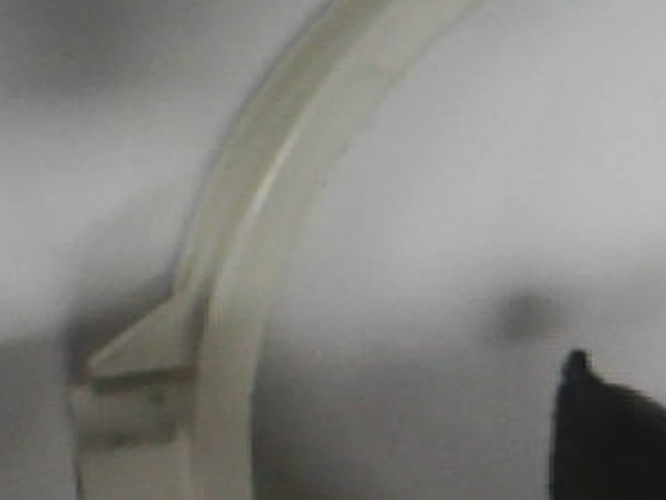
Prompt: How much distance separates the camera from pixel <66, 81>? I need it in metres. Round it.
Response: 0.12

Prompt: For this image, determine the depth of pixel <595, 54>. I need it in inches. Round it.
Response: 5

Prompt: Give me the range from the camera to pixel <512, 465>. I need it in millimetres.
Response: 143

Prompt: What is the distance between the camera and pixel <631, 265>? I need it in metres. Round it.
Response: 0.14

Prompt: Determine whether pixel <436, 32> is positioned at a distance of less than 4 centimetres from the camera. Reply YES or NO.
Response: NO

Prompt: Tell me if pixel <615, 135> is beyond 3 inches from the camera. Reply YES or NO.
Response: YES

